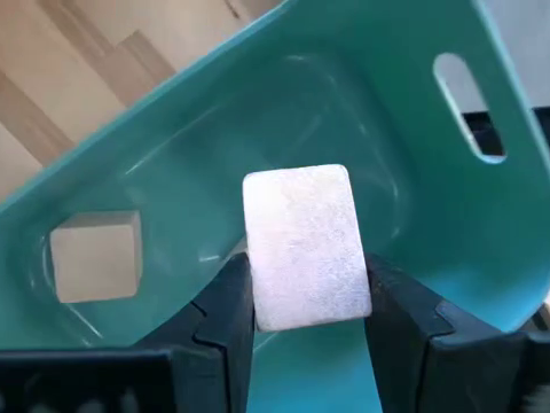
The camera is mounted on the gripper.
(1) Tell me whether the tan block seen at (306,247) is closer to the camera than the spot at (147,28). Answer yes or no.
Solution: Yes.
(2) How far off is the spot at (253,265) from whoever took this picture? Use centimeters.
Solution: 9.6
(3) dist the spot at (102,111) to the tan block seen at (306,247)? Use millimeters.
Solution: 120
